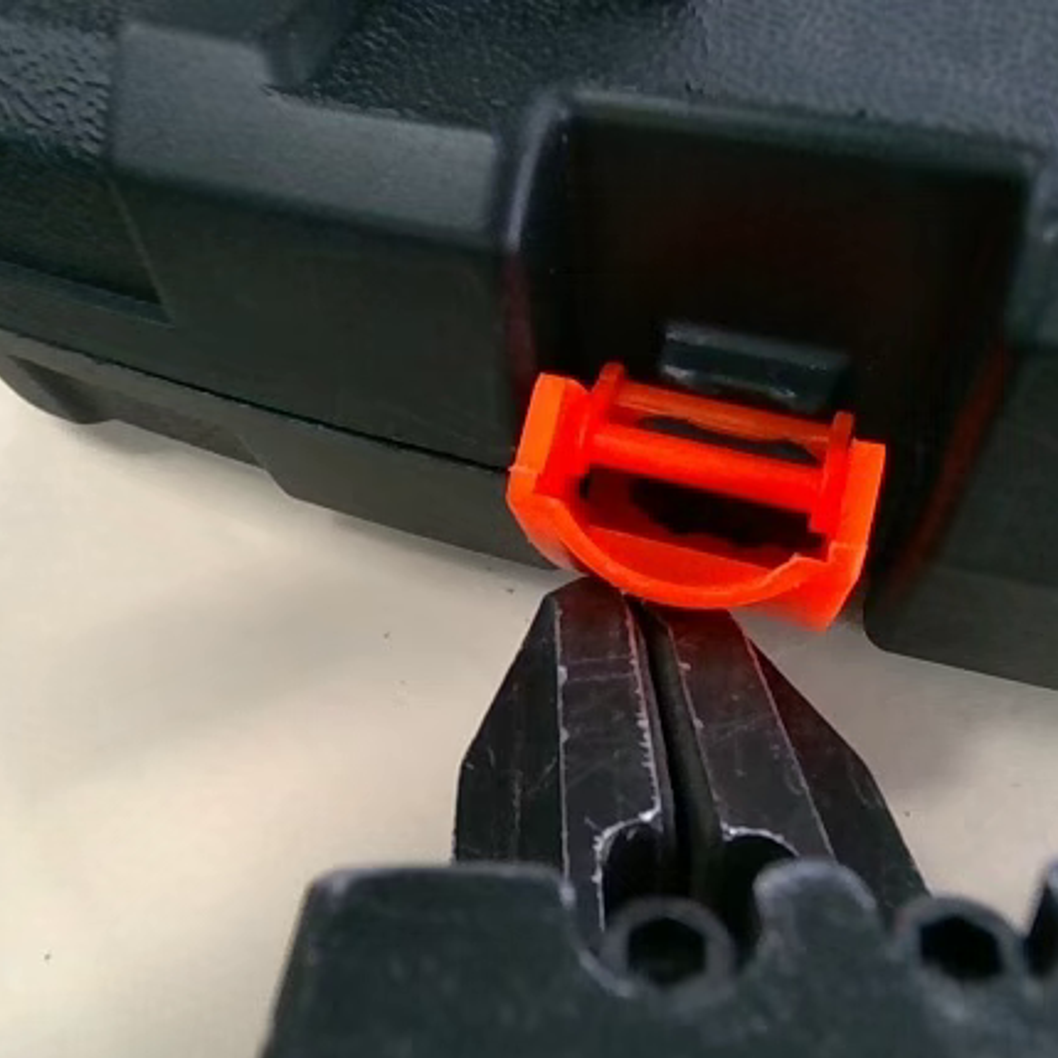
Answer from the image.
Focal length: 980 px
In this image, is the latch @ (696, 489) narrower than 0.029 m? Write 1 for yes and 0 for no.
1
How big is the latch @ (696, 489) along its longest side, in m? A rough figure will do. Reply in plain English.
In real life, the latch @ (696, 489) is about 0.03 m long.
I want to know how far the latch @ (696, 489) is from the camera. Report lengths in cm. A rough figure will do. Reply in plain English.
Seen from the camera, the latch @ (696, 489) lies at a depth of 8 cm.
